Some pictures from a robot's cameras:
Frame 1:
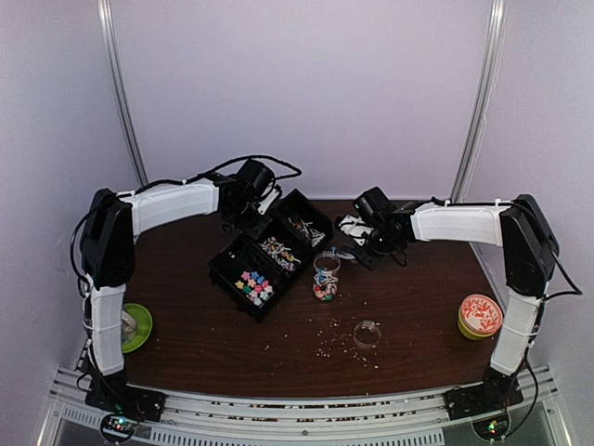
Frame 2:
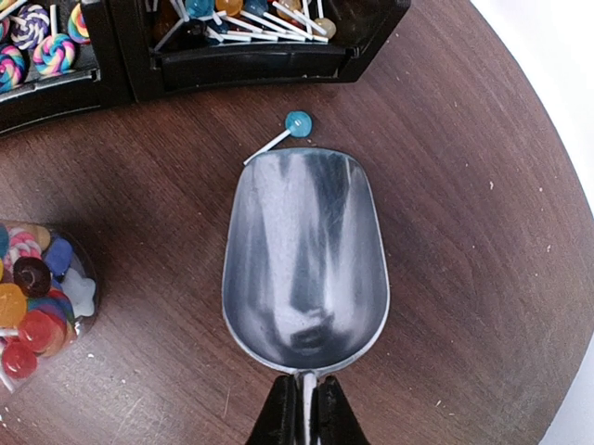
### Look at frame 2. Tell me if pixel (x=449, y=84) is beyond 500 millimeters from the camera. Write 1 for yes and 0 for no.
0

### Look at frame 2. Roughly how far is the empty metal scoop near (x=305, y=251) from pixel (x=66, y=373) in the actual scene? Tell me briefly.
Close to 144 millimeters.

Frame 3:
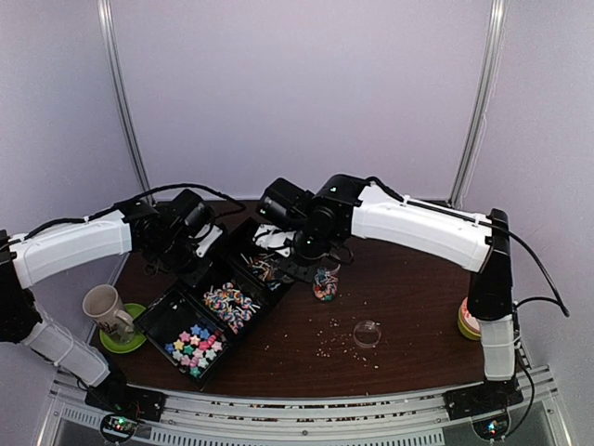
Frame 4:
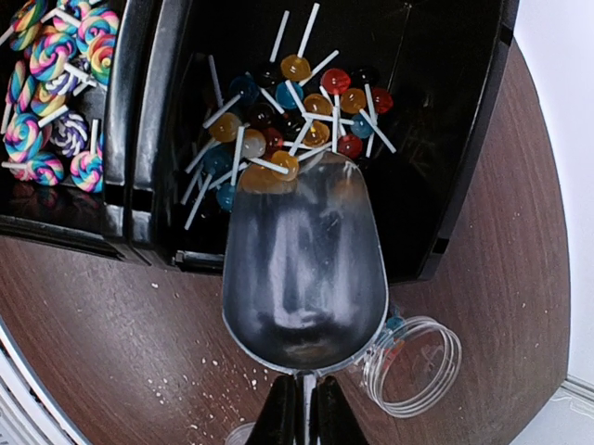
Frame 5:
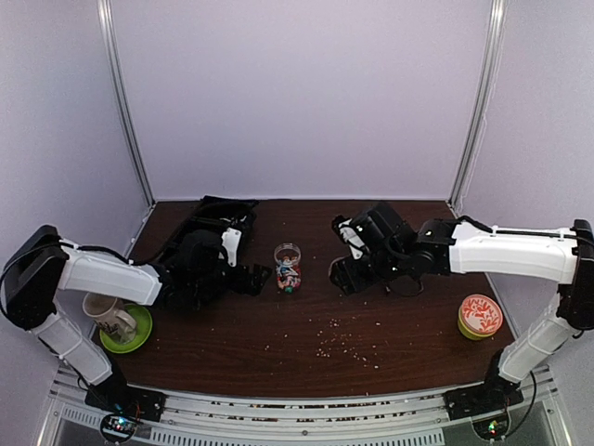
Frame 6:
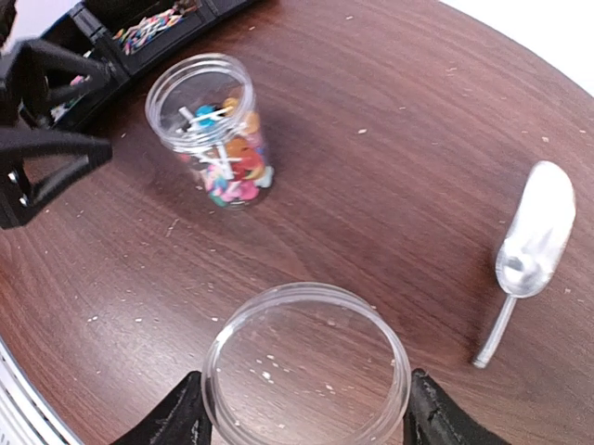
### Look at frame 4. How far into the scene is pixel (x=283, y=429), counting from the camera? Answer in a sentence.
It's 63 millimeters away.

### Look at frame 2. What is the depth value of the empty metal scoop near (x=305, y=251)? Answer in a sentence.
That's 128 millimeters.

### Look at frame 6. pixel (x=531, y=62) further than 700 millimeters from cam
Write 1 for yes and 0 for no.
0

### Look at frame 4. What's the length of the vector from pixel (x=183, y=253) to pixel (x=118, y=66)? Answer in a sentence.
The distance is about 81 millimeters.

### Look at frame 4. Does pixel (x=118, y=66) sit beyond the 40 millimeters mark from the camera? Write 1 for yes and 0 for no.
1

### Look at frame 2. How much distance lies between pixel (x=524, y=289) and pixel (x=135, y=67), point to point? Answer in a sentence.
I'd say 320 millimeters.

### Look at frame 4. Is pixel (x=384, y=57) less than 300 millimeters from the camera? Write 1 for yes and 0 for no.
1

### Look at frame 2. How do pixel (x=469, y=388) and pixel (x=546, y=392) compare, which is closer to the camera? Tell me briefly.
Should be pixel (x=469, y=388).

